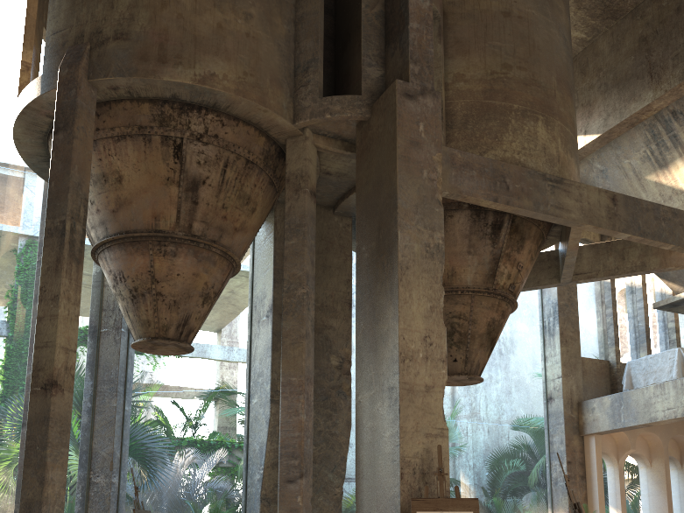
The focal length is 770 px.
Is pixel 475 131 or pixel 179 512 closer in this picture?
pixel 475 131

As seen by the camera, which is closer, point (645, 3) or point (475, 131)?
point (475, 131)

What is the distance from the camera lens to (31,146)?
10.9 meters

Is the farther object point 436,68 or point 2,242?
point 2,242

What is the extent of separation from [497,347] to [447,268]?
4980 cm

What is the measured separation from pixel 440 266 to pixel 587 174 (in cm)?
963

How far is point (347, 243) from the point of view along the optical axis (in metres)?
12.7

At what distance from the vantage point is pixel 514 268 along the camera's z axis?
12.1m

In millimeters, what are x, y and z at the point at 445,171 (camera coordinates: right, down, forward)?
(1390, -1124, 10624)

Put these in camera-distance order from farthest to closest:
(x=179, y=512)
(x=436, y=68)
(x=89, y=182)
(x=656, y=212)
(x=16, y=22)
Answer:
(x=179, y=512)
(x=16, y=22)
(x=656, y=212)
(x=436, y=68)
(x=89, y=182)

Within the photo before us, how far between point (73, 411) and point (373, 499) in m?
36.4

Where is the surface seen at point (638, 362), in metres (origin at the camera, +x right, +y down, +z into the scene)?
(6.07, 2.15, 15.48)

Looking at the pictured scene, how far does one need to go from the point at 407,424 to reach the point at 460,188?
12.4 ft

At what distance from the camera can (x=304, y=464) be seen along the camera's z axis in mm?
8982

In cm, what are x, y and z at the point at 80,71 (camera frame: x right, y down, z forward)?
(-300, -208, 939)

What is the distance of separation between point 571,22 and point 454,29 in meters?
5.69

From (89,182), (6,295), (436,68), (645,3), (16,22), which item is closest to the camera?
(89,182)

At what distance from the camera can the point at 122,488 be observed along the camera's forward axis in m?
37.1

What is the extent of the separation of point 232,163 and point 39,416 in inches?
158

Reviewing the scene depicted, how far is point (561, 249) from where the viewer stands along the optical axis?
13.4 metres

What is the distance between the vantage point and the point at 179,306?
1009 cm

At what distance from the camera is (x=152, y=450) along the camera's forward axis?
41.4m

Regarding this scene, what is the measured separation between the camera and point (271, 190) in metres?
11.0
